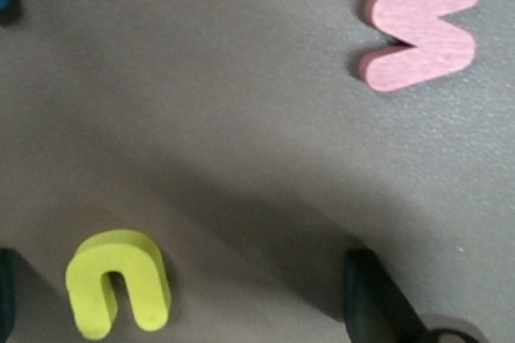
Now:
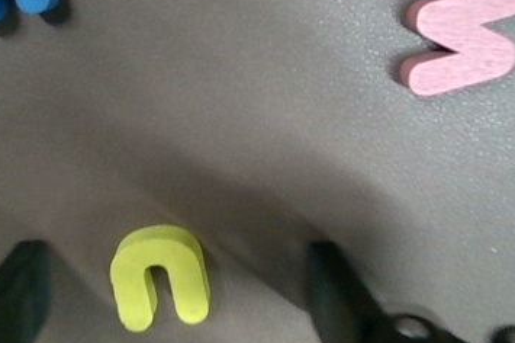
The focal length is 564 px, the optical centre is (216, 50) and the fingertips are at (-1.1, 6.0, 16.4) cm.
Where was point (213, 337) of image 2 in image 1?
out of view
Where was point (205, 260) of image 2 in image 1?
[165, 265]
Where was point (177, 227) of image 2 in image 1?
[136, 232]
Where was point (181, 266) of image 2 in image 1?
[138, 271]
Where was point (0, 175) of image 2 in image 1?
out of view
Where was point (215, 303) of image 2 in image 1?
[176, 309]
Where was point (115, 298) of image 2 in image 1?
[71, 306]
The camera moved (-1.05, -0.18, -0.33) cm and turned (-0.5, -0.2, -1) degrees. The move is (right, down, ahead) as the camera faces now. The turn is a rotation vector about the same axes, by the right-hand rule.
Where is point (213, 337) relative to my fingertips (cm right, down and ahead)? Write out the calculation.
Match in image 1: out of view, so can't triangulate
Depth ~ 14.9 cm
Right of the camera = (x - centre x) * depth / focal length = (213 - 216) * 14.9 / 564 = -0.1 cm
Down from the camera = (y - centre y) * depth / focal length = (337 - 50) * 14.9 / 564 = 7.6 cm
From the fingertips = (right, down, depth) - fingertips = (-0.1, 7.6, 14.9) - (-1.1, 6.0, 16.4) = (1.0, 1.6, -1.5) cm
If I closed now, would that point be between the fingertips? maybe
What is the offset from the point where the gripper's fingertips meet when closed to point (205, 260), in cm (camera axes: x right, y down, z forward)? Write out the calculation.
Match in image 1: (165, 265)
Lens distortion: small
With the camera's turn undone = (165, 265) rotated by (0.5, 0.2, 1) degrees = (163, 258)
Parallax in x = 163 - 205 = -42 px
Pixels from centre = 163 - 216 = -53 px
Depth = (focal length * move right - pixels from centre * move ahead) / parallax = (564 * (-1.05) - (-53) * (-0.33)) / (-42) = (-592.2 - 17.49) / (-42) = -609.69 / (-42) = 14.5 cm
Right of the camera = (x - centre x) * depth / focal length = (205 - 216) * 14.5 / 564 = -0.3 cm
Down from the camera = (y - centre y) * depth / focal length = (260 - 50) * 14.5 / 564 = 5.4 cm
From the fingertips = (right, down, depth) - fingertips = (-0.3, 5.4, 14.5) - (-1.1, 6.0, 16.4) = (0.8, -0.6, -1.9) cm
If I closed now, would that point be between the fingertips? yes
